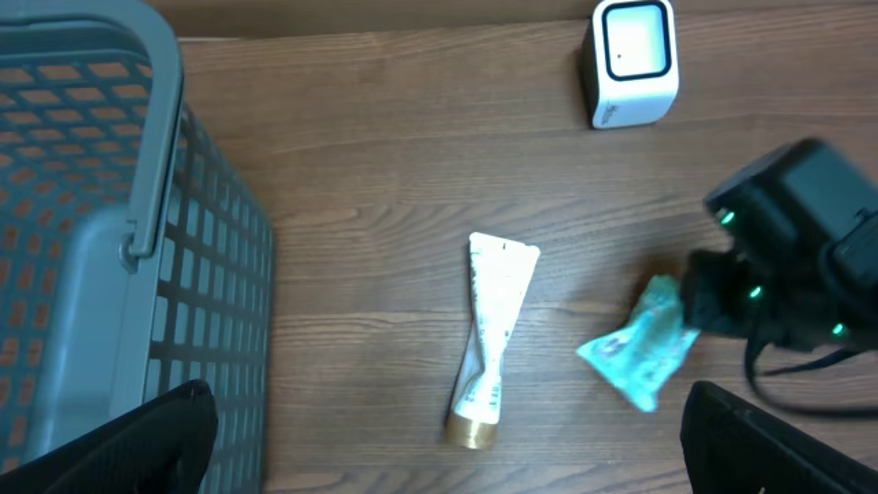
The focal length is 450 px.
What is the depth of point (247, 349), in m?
0.41
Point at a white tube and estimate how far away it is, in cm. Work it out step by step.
Pixel: (504, 258)
Edge pixels: (456, 444), (506, 240)
Size in the image = sqrt((506 - 456)^2 + (444 - 240)^2) = 210 px
True size ≈ 21.0 cm
Distance = focal length * true size / size in the image = 450 * 21.0 / 210 = 45.0 cm
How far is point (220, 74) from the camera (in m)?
0.59
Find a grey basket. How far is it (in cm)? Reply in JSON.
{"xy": [139, 239], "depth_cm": 22.7}
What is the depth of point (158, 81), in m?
0.25
